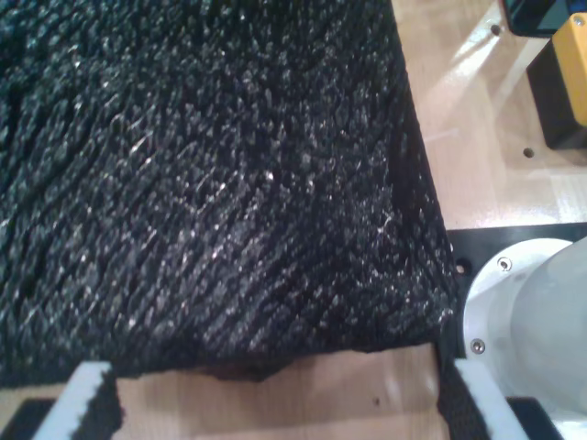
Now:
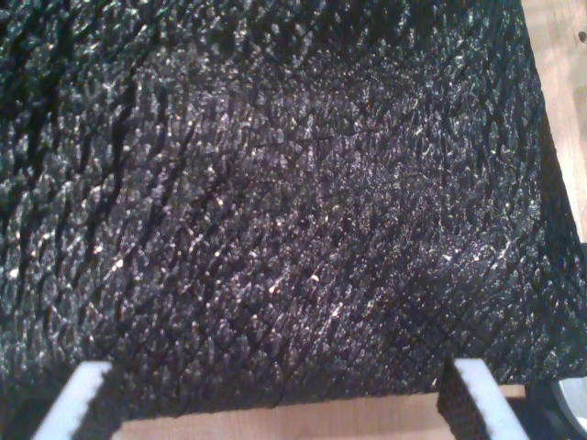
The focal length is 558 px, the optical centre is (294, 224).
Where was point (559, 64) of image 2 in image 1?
[469, 58]
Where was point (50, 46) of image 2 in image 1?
out of view
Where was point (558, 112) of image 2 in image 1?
[470, 103]
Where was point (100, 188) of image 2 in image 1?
out of view
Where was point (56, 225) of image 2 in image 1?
out of view
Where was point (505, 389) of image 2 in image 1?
[420, 377]
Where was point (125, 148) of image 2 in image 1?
out of view
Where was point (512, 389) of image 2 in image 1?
[427, 377]
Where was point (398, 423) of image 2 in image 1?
[303, 414]
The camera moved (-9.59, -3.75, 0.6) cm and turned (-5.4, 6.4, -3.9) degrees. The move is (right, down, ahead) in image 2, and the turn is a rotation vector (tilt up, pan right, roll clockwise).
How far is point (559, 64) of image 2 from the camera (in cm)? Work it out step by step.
Same point in image 1: (469, 58)
Lens distortion: small
Without the rotation = (469, 58) rotated by (5.4, -6.4, 3.9) degrees = (420, 15)
Parallax in x = 420 - 559 = -139 px
Pixels from centre = 420 - 294 = 126 px
Depth = (focal length * move right - pixels from centre * move ahead) / parallax = (558 * (-9.59) - 126 * 0.6) / (-139) = (-5351.22 - 75.6) / (-139) = -5426.82 / (-139) = 39.0 cm
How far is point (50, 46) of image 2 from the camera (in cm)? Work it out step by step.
Same point in image 1: out of view, so can't triangulate
Estimated depth: about 23.2 cm
